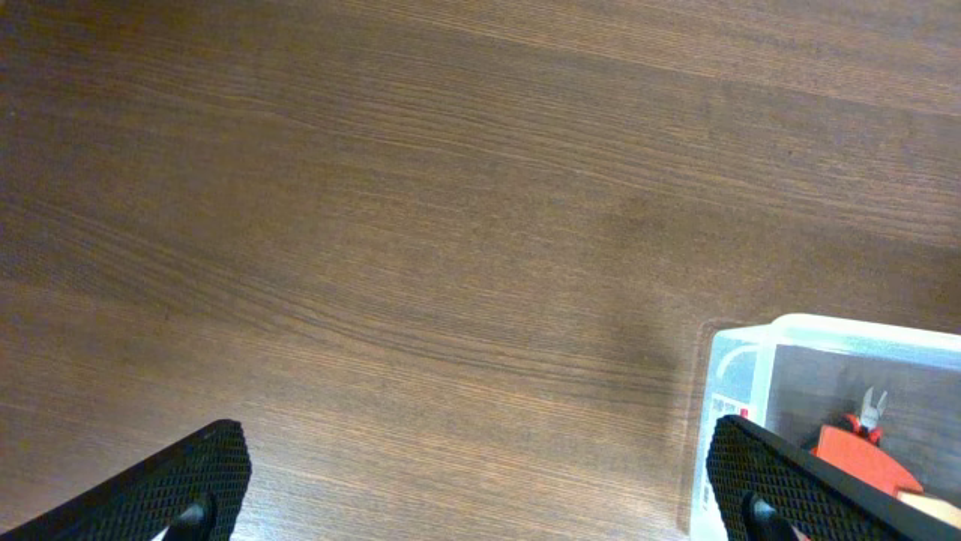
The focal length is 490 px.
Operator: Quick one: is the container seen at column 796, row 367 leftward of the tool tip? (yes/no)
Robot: No
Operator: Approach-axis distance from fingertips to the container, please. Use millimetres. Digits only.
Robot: 231
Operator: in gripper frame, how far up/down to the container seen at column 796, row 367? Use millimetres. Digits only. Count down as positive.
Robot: 157
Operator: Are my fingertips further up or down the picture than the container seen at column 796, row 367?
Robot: Down
